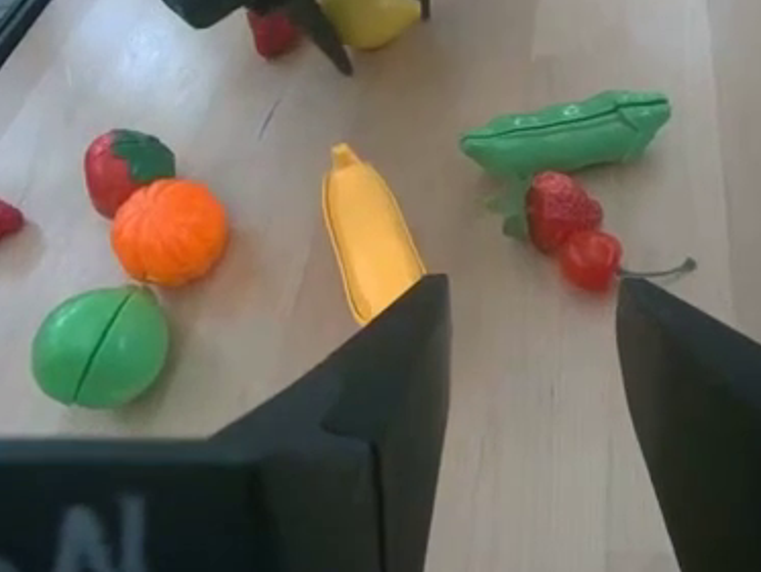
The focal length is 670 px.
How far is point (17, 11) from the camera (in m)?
0.501
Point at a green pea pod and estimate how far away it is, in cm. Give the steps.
Pixel: (562, 137)
Edges: (466, 153), (667, 116)
Span in pixels = √((667 − 466)² + (153 − 116)²) = 204 px
Real span ≈ 9.0 cm
Distance = focal length × real span ÷ span in pixels = 670 × 9.0 ÷ 204 = 29.6 cm
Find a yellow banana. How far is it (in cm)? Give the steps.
Pixel: (380, 266)
Edges: (332, 240), (402, 217)
Span in pixels = √((402 − 332)² + (240 − 217)²) = 74 px
Real span ≈ 3.1 cm
Distance = focal length × real span ÷ span in pixels = 670 × 3.1 ÷ 74 = 28.1 cm
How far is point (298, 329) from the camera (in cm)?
29.5
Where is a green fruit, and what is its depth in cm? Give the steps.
Pixel: (105, 336)
Edges: (100, 289), (100, 407)
Span in pixels = 407 − 289 = 118 px
Real span ≈ 4.8 cm
Distance = focal length × real span ÷ span in pixels = 670 × 4.8 ÷ 118 = 27.3 cm
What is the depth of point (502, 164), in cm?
29.6
